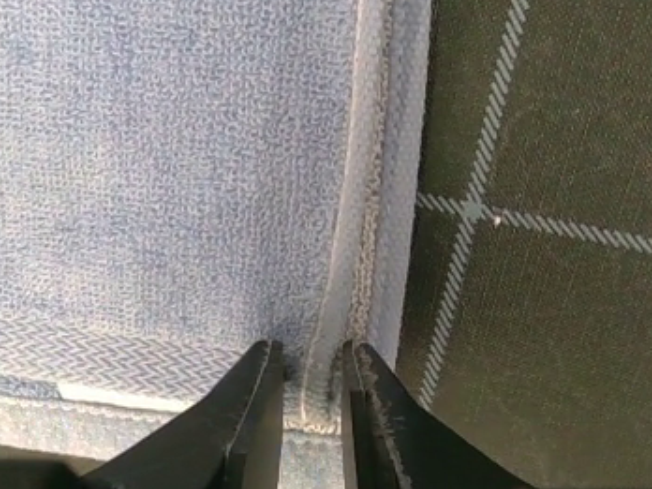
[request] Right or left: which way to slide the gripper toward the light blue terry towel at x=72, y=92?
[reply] left
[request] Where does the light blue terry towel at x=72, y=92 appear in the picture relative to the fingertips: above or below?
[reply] above
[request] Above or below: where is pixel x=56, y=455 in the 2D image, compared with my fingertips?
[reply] below
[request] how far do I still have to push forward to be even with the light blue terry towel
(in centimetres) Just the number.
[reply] 3.6
